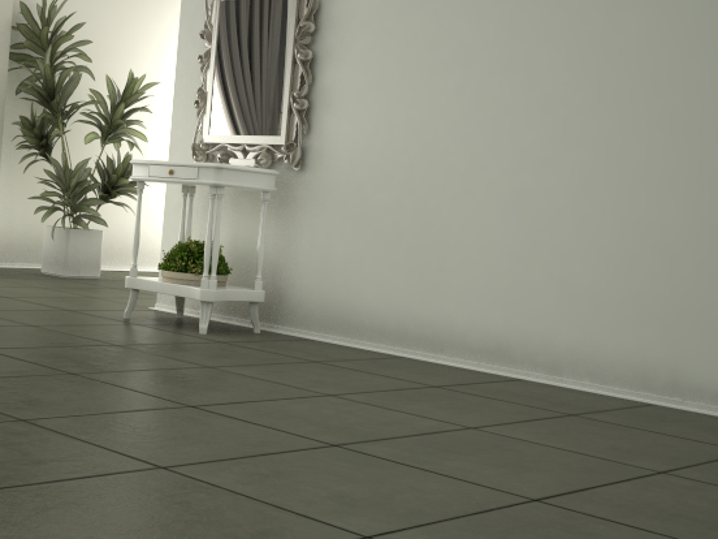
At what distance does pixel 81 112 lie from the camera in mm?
8694

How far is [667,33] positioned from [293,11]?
6.48ft

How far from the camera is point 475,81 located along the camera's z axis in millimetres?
5014

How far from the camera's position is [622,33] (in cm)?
456

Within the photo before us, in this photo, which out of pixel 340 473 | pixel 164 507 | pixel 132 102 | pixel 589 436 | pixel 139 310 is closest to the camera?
pixel 164 507

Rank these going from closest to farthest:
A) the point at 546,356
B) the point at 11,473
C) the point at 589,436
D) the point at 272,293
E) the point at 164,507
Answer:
1. the point at 164,507
2. the point at 11,473
3. the point at 589,436
4. the point at 546,356
5. the point at 272,293

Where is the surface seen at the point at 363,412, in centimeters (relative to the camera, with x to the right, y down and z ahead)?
(1, 45, 361)

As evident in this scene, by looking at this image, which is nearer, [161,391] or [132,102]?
[161,391]

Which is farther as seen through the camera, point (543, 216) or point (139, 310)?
point (139, 310)

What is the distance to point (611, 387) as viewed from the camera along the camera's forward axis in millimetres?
4556

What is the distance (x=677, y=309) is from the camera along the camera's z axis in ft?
14.4

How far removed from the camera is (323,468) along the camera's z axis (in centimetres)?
276

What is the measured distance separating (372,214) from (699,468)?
8.10 feet

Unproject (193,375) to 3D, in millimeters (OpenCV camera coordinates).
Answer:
(-587, 375, 4045)

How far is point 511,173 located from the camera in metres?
4.88

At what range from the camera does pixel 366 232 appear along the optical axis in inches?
213

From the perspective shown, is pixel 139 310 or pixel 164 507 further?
pixel 139 310

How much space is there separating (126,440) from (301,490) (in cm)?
57

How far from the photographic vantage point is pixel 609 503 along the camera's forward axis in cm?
268

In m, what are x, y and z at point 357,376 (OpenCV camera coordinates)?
(-0.01, 0.41, 4.40)

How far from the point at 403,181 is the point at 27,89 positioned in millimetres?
3879

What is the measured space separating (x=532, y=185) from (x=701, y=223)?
0.75 metres

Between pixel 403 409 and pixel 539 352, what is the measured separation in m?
1.20
